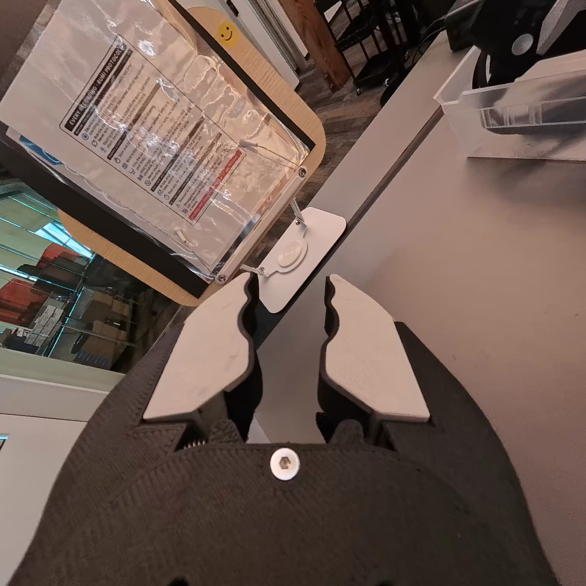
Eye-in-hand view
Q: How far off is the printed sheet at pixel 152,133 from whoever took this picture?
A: 0.312 metres from the camera.
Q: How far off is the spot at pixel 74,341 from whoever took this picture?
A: 3.039 metres from the camera.
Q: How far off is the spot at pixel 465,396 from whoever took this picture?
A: 0.068 metres from the camera.
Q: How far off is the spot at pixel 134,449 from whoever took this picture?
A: 0.055 metres from the camera.
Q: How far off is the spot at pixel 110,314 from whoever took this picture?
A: 3.495 metres from the camera.
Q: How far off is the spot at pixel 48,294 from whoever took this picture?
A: 3.072 metres from the camera.
